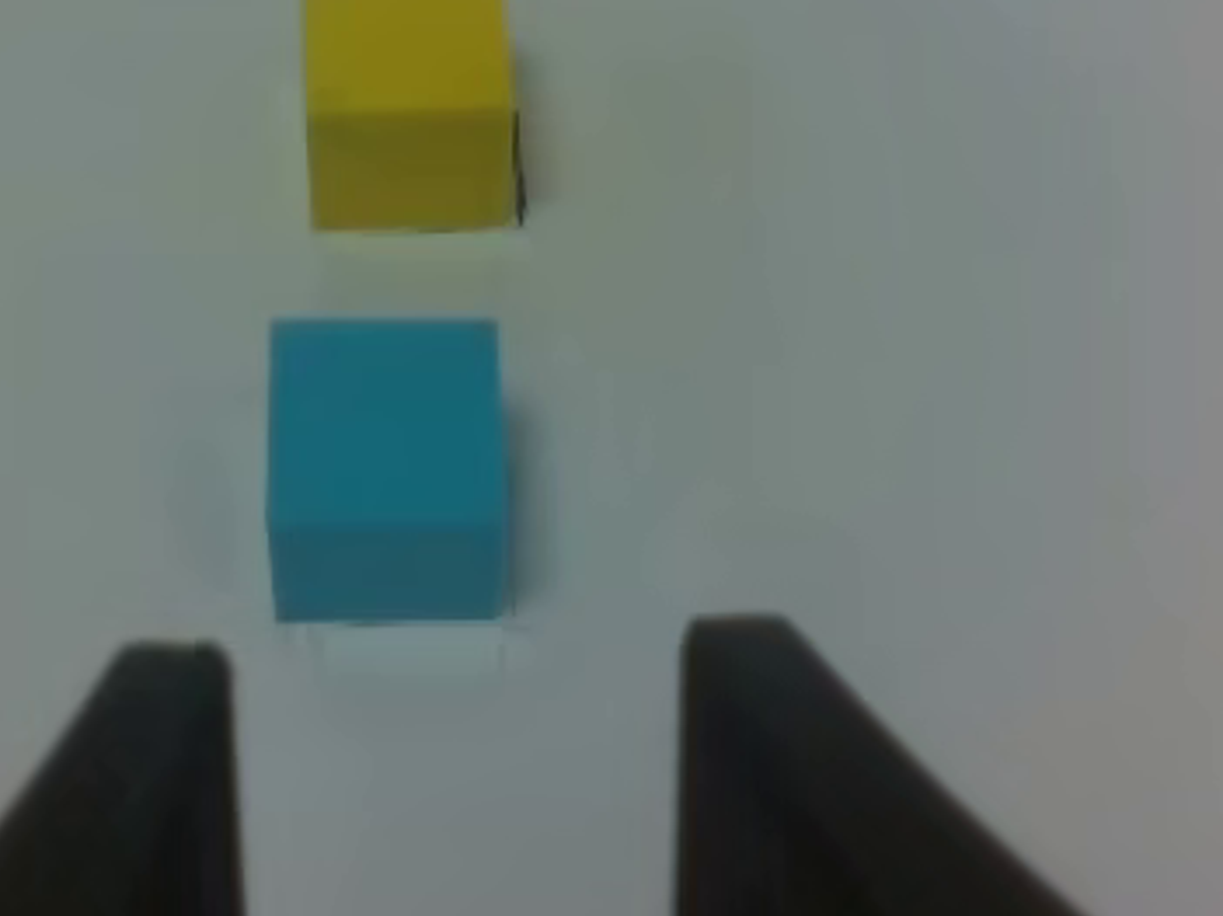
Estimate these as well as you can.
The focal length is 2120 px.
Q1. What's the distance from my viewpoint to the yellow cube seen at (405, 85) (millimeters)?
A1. Close to 413 mm.

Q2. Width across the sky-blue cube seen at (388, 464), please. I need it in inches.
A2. Around 1.6 in, I'd say.

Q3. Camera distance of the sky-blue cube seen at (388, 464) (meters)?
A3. About 0.364 m.

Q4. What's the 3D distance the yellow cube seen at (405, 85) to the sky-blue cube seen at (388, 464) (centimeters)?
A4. I get 8.4 cm.

